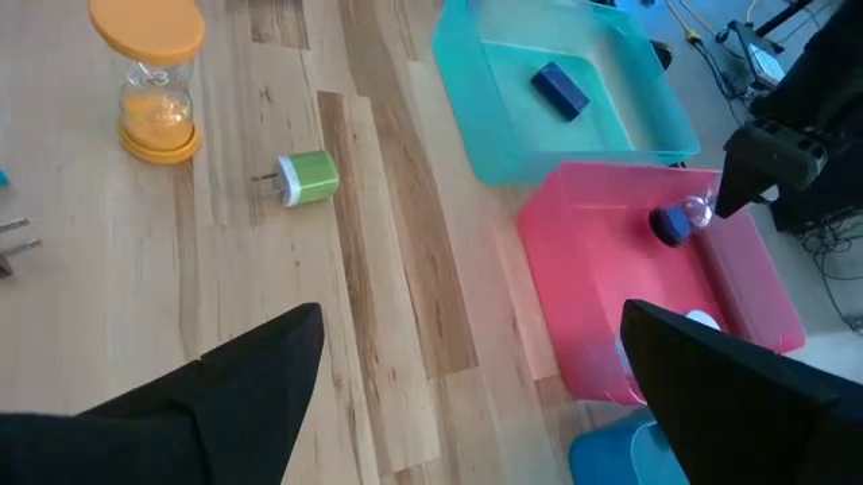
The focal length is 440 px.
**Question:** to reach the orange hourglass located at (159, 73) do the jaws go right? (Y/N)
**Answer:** N

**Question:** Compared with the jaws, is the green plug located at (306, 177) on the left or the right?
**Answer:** I'd say left.

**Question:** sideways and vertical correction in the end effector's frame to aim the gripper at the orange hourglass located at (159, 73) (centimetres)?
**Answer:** Shift 14.9 cm to the left and 5.9 cm up.

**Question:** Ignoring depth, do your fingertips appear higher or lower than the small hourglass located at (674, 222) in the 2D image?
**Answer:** The fingertips are lower in the 2D image.

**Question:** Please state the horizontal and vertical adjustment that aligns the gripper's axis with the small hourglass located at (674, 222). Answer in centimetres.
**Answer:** Aligning the claw with the small hourglass located at (674, 222) in the end effector's frame takes 22.7 cm to the right and 8.0 cm down.

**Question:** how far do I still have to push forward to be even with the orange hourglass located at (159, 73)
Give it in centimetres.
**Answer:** Close to 13.2 cm.

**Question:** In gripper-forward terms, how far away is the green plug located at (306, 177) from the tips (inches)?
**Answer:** Looks like 7.2 in.

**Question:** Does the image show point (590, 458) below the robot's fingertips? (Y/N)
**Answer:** Y.

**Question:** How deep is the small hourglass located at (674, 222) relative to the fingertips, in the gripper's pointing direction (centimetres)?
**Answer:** 32.7 cm along the approach axis.

